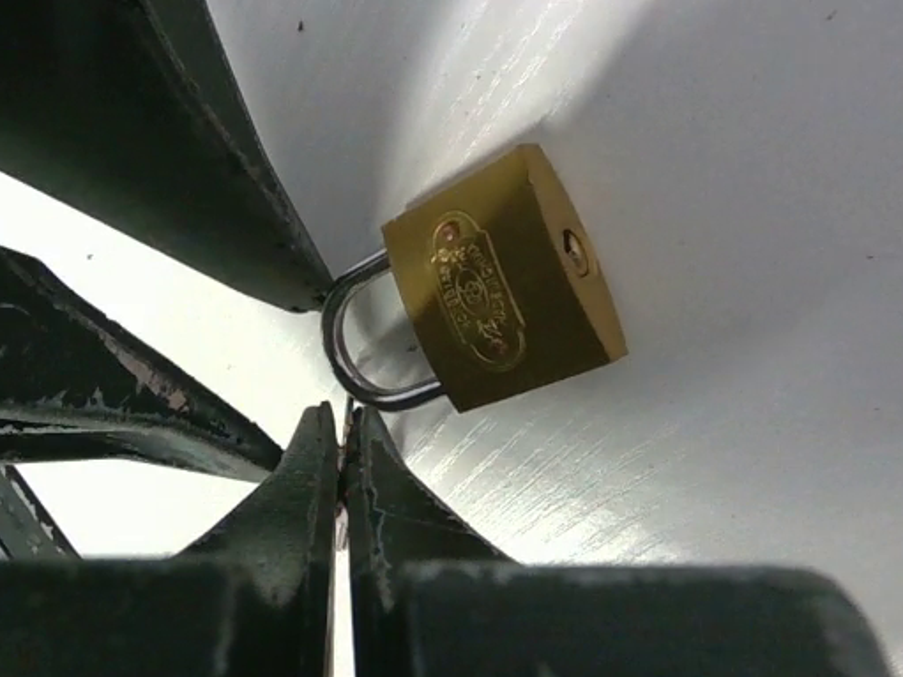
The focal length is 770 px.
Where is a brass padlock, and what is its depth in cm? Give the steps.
Location: (490, 257)
Opposite edges: (420, 204), (499, 398)
Span in the image = sqrt((499 - 420)^2 + (398 - 204)^2) = 209 px
Physical span: about 3.5 cm
Depth = focal length * physical span / span in the image = 770 * 3.5 / 209 = 12.9 cm
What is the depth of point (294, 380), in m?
0.18
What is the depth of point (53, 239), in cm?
22.0
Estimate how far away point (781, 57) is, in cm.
10.1
